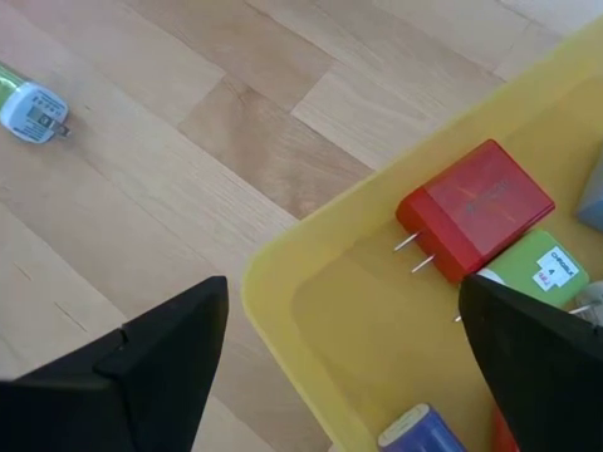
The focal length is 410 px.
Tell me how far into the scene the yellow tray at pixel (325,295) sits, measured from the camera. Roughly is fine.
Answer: approx. 0.20m
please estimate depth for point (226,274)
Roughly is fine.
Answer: approx. 0.21m
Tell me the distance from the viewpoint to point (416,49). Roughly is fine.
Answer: approx. 0.24m
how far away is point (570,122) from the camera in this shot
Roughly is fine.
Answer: approx. 0.22m
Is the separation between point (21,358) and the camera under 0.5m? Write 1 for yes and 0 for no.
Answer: 1
